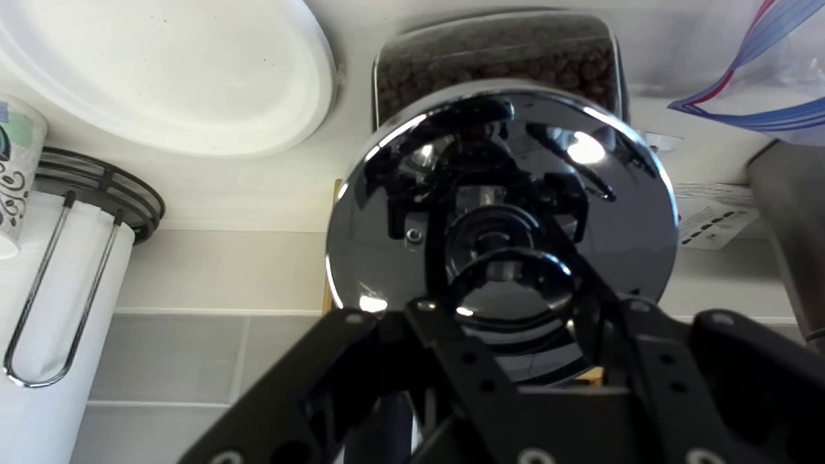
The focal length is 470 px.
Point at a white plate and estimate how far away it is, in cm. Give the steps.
Location: (196, 76)
Opposite edges: (21, 78), (332, 78)
Size in the image = 332 - 21 = 311 px
Physical size ≈ 22.6 cm
Depth = focal length · physical size / size in the image = 470 · 22.6 / 311 = 34.2 cm
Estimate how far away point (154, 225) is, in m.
0.537
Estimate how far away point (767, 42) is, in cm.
23.9
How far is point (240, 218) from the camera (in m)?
0.565
